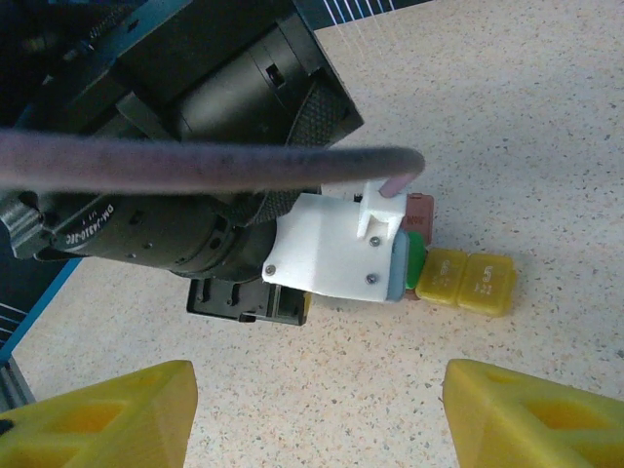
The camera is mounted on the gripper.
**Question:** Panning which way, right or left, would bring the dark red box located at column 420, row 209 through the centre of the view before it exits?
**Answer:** Right

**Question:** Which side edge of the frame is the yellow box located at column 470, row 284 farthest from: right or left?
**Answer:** Left

